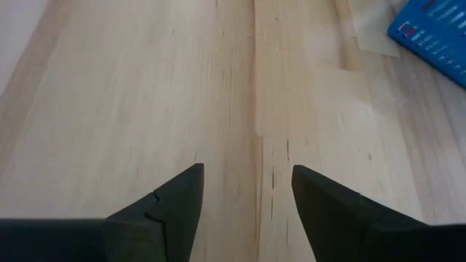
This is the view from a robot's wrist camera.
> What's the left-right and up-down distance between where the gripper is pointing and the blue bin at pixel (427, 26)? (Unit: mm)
144 mm right and 68 mm up
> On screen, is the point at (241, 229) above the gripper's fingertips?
No
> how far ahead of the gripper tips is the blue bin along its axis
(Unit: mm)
Around 107 mm
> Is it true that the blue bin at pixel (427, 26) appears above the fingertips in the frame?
Yes
